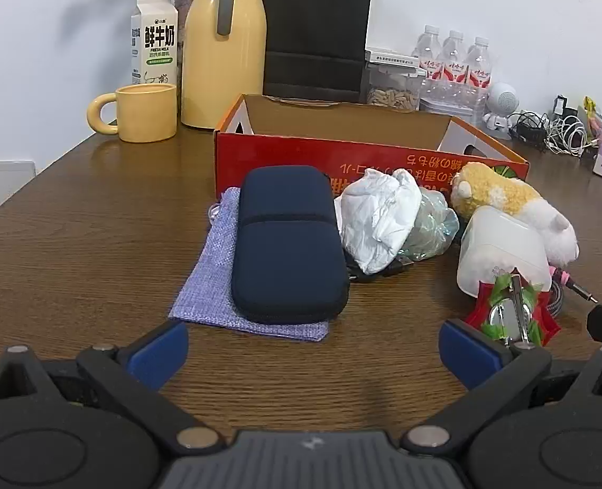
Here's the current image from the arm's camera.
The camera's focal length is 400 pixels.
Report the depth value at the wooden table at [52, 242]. 294mm
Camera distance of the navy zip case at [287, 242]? 258mm
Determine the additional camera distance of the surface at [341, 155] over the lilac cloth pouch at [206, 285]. 96mm
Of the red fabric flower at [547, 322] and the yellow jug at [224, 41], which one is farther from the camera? the yellow jug
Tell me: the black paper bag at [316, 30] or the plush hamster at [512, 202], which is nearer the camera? the plush hamster
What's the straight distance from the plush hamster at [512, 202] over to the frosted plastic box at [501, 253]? 120mm
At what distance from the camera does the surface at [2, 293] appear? 230mm
